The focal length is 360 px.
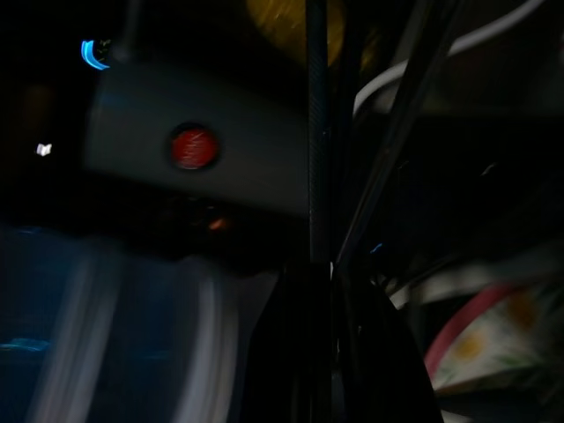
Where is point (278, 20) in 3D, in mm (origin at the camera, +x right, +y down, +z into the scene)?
(-6, -195, 362)

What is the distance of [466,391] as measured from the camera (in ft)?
0.652

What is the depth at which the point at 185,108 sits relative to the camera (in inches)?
11.34

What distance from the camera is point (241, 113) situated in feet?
1.025

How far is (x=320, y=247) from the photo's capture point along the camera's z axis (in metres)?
0.097

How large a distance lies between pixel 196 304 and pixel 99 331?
0.085 meters

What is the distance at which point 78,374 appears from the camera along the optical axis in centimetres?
24.2

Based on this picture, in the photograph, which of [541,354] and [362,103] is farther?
[362,103]

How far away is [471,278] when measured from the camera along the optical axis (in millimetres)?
211

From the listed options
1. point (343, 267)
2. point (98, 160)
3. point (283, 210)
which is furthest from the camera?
point (283, 210)

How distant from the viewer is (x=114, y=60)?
26.4cm

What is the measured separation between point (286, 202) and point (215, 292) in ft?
0.371

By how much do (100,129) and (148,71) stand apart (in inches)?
2.23

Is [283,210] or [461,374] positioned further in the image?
[283,210]

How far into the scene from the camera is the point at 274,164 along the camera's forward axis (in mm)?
334

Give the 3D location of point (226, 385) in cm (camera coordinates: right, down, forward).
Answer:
(-4.5, 13.5, 27.8)

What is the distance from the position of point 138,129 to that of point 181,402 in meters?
0.219
